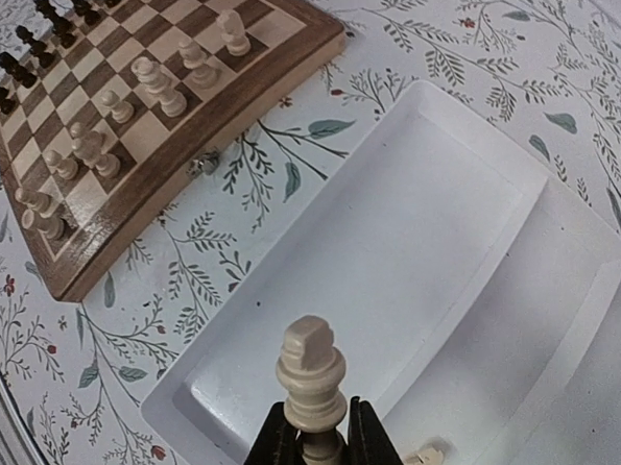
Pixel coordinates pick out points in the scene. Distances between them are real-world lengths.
What's the as-the-crow-flies distance from the spot at pixel <490, 58> to the spot at pixel <381, 127>? No need to be exact. Reply in plain English.
Taking depth into account, the spot at pixel <490, 58> and the spot at pixel <381, 127> are 137 millimetres apart.
Work out how far the spot at pixel <582, 434> is from the camera's viewpoint. No need to be exact. Reply in plain English.
The distance between the lens and the spot at pixel <582, 434> is 167 millimetres.
How far away from the viewer does the spot at pixel <490, 58> sit? No need to be exact. Reply in plain English.
The spot at pixel <490, 58> is at a depth of 241 millimetres.
Let me know the depth of the spot at pixel <494, 172>. No need to be exact. Reply in plain English.
The spot at pixel <494, 172> sits 216 millimetres from the camera.
distance from camera to the spot at pixel <548, 340>? No need to be exact. Reply in plain English.
The depth of the spot at pixel <548, 340> is 187 millimetres.
